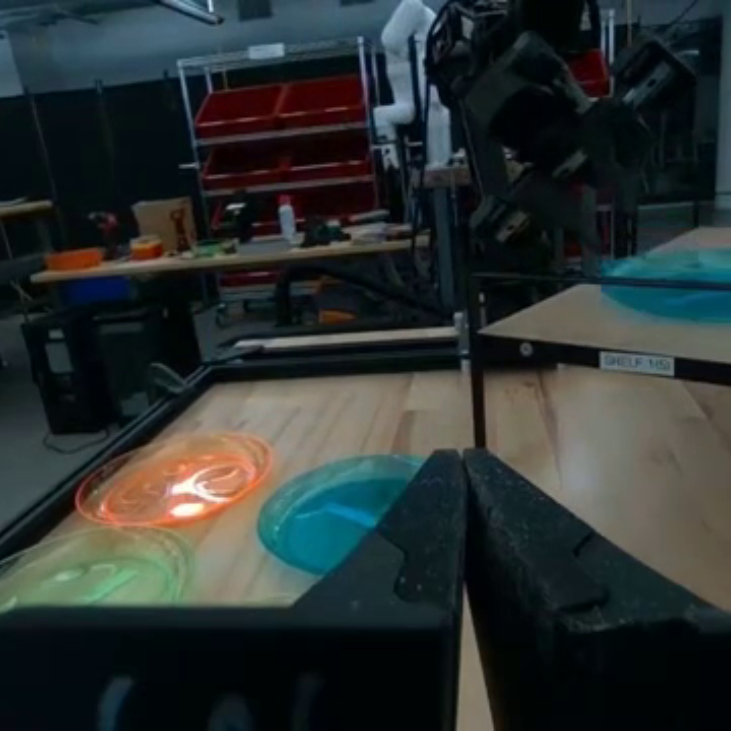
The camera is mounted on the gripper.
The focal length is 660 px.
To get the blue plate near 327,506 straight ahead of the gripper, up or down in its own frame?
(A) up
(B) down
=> (B) down
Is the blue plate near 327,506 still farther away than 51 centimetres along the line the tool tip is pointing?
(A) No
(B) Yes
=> (A) No
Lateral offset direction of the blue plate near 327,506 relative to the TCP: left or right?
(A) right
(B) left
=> (B) left
